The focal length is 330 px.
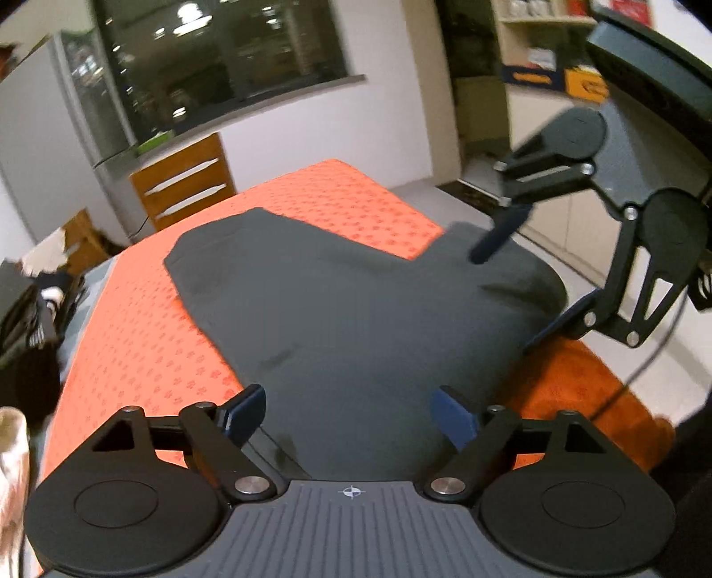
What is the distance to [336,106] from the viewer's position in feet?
5.819

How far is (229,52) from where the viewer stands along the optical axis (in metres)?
1.462

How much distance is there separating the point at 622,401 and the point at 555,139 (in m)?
0.186

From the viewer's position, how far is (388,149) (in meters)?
2.049

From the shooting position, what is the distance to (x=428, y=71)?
5.675ft

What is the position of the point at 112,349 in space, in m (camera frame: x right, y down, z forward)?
(-0.327, 0.054, 0.369)

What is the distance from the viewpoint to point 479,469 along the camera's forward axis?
0.215 feet

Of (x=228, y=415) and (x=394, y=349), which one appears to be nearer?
(x=228, y=415)

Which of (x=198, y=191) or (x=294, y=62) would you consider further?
(x=294, y=62)

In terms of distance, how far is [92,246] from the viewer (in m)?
0.969

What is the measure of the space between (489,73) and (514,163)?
131.74 inches

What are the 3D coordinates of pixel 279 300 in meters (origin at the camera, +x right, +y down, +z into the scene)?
(-0.074, -0.010, 0.334)

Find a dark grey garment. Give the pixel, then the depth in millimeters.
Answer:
(356, 303), 302 millimeters

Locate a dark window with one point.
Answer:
(214, 58)

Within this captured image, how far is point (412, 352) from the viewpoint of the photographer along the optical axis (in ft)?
0.786

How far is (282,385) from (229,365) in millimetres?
69

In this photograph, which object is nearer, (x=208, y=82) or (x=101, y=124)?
(x=101, y=124)

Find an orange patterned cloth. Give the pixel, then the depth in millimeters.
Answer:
(147,320), 399 millimeters

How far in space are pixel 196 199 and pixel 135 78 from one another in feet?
3.795

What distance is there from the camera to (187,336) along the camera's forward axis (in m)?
0.348
